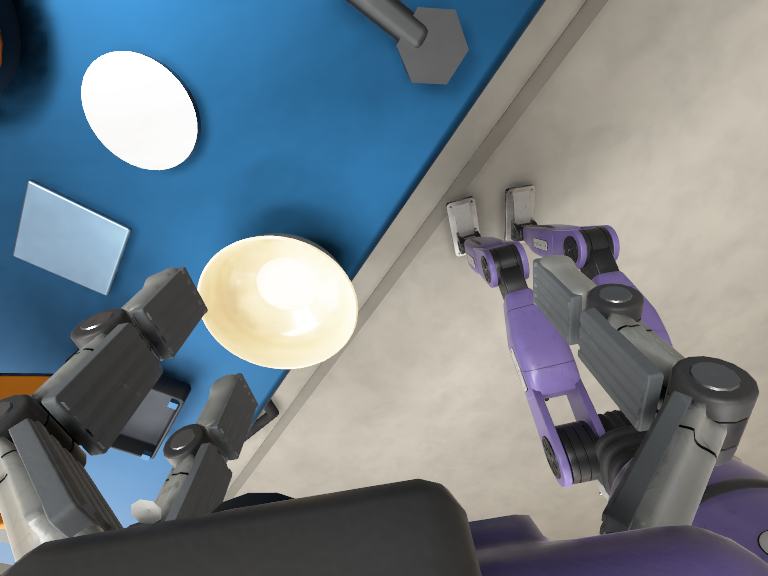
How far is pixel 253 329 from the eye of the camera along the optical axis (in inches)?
15.92

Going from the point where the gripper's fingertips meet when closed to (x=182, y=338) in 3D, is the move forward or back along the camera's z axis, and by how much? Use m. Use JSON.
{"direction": "back", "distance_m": 0.025}

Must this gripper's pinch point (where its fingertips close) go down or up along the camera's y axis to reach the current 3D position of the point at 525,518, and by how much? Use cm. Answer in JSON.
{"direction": "down", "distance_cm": 1.9}

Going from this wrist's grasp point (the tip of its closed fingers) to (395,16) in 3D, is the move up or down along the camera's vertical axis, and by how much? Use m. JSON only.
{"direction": "up", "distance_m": 0.209}

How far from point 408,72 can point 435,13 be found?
0.042 meters

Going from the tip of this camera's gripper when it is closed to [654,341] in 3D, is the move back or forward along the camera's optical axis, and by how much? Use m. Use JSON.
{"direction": "back", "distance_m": 0.056}

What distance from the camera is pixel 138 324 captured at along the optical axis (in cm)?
11.7

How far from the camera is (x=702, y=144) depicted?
1233 mm

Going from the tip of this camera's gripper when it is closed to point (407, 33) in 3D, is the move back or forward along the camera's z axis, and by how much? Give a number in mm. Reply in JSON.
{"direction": "forward", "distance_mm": 126}

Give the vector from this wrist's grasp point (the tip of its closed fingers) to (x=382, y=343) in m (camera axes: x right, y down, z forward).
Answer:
(-0.003, 0.226, 1.431)

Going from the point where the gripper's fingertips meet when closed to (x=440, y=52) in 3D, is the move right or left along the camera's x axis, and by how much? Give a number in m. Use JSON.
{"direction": "right", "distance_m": 0.047}

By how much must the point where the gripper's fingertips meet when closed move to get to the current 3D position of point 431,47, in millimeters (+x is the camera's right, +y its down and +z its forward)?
(40, -194, 133)

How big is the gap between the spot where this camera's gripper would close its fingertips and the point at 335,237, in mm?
240

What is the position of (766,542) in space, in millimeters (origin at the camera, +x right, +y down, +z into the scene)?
(380, 253, 371)

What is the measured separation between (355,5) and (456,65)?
86 millimetres

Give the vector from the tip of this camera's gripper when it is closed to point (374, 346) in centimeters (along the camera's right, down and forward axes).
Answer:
(-3.7, 23.9, 143.7)

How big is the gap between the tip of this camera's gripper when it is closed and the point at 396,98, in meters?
0.240

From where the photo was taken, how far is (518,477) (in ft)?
6.879

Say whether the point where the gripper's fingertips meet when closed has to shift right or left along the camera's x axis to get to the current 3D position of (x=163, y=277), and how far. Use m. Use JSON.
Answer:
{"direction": "left", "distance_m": 0.073}
